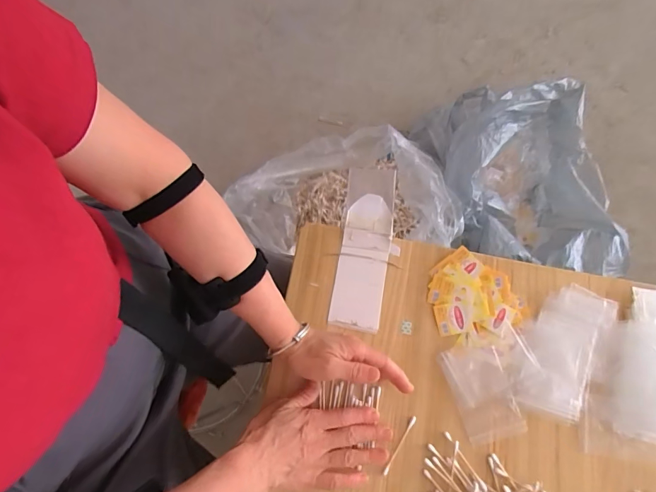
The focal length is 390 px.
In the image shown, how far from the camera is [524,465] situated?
0.44 m

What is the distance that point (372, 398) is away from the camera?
456 mm

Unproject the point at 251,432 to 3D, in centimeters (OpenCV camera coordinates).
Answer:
(-7.8, 19.1, 40.2)

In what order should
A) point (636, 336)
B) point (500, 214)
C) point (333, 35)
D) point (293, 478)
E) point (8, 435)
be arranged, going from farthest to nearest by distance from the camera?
point (333, 35)
point (500, 214)
point (636, 336)
point (293, 478)
point (8, 435)

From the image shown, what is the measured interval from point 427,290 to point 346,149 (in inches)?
23.45

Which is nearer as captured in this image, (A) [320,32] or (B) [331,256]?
(B) [331,256]

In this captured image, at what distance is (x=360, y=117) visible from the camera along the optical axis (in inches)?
51.92

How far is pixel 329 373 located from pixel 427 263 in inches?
7.77

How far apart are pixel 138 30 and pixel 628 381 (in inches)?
64.99

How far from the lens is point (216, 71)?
1.42 m

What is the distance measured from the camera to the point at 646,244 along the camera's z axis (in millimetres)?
1065

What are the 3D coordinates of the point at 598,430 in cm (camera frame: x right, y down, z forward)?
(30.5, 20.8, 44.5)

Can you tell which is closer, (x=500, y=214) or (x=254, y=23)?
(x=500, y=214)

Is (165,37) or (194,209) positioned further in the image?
(165,37)

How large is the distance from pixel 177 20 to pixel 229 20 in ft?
0.80

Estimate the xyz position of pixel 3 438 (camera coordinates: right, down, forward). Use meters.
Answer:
(-0.169, 0.100, 0.206)

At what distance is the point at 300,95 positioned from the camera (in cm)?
134.3

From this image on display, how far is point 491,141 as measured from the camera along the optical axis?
0.88 meters

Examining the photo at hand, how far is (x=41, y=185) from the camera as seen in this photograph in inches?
8.97

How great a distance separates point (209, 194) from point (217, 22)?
4.299ft

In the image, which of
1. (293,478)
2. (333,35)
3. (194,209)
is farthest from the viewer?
(333,35)

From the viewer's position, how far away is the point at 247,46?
4.588ft

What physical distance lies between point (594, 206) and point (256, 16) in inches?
49.90
